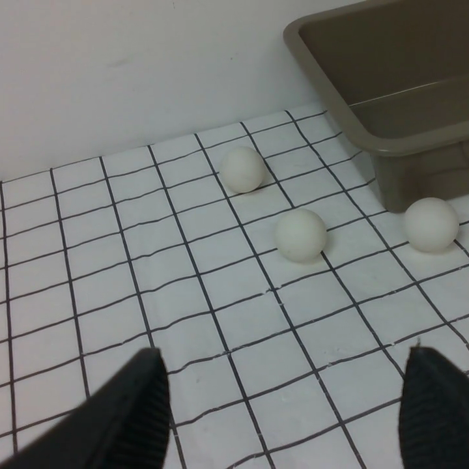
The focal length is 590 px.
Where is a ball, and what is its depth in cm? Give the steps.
Location: (429, 219)
Edges: (426, 198), (435, 252)
Span in the image = √((435 − 426)² + (252 − 198)²) = 55 px
Real span ≈ 4.1 cm
Distance = focal length × real span ÷ span in the image = 590 × 4.1 ÷ 55 = 44.0 cm
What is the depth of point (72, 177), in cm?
56.1
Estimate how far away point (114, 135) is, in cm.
57.0
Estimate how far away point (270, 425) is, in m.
0.361
